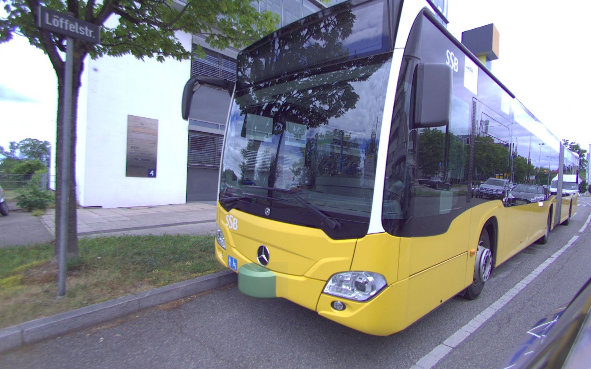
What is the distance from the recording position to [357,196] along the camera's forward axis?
2.48 m

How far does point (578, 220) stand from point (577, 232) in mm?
5296

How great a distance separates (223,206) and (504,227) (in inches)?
159

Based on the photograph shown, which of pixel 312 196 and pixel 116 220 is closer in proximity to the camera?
pixel 312 196

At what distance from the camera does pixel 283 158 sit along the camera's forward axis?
15.6 feet

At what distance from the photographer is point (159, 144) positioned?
11.0 meters

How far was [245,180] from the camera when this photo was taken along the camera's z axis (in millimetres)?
4217

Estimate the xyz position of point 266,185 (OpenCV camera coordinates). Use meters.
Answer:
(-0.25, 0.05, 3.07)

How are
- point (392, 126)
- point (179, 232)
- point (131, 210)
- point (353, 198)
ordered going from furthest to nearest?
1. point (131, 210)
2. point (179, 232)
3. point (353, 198)
4. point (392, 126)

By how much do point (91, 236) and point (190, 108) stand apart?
3420 millimetres

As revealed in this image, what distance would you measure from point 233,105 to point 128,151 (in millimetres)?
7888

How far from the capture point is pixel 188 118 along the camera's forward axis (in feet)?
12.5

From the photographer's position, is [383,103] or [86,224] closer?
[383,103]

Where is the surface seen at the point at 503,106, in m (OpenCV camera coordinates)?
(2.87, -0.97, 4.13)

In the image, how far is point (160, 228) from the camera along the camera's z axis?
6860 mm

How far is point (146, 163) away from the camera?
10666 millimetres

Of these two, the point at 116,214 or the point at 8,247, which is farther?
the point at 116,214

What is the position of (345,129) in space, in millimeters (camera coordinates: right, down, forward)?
(818, -755, 4666)

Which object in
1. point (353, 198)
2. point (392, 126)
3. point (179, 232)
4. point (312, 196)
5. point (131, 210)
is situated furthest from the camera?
point (131, 210)

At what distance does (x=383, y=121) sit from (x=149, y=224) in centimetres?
644

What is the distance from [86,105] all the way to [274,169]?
7969mm

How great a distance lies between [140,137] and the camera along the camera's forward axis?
10.5 meters

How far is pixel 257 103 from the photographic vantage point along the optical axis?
403cm
